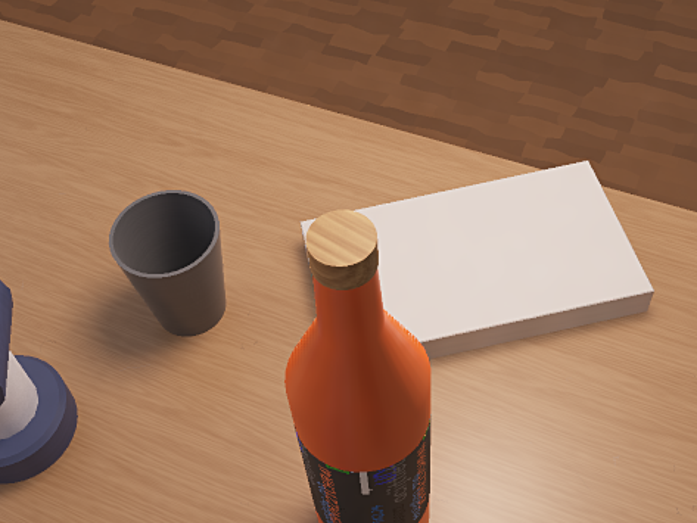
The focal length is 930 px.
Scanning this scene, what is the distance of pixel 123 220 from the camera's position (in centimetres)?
67.7

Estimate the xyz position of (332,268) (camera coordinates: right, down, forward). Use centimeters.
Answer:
(-0.7, 0.3, 38.0)

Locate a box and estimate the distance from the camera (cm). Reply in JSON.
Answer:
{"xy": [506, 260], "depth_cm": 71.2}

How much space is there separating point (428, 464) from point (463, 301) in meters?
0.18

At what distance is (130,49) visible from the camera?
7.005 feet

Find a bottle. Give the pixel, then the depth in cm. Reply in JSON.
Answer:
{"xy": [360, 401], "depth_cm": 44.3}

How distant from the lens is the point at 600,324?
704 millimetres

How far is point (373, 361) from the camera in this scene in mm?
434

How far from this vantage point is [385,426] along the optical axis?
0.45 meters

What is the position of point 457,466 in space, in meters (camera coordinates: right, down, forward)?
(0.076, 0.143, 0.643)

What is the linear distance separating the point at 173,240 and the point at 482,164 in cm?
27.6

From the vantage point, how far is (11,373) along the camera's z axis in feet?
2.01

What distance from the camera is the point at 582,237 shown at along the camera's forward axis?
71.9cm

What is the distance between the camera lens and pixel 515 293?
2.272ft

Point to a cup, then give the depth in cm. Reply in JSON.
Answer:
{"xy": [170, 246], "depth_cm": 72.3}
